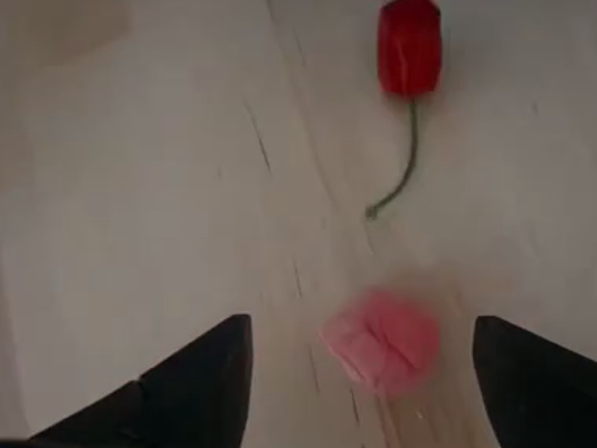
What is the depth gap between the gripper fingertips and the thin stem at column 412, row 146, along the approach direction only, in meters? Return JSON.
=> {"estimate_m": 0.050}
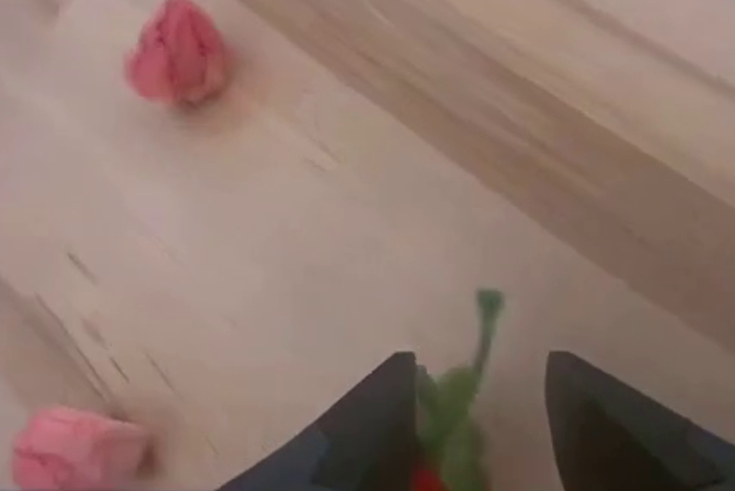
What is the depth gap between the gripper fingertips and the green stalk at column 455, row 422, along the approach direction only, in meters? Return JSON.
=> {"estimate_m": 0.012}
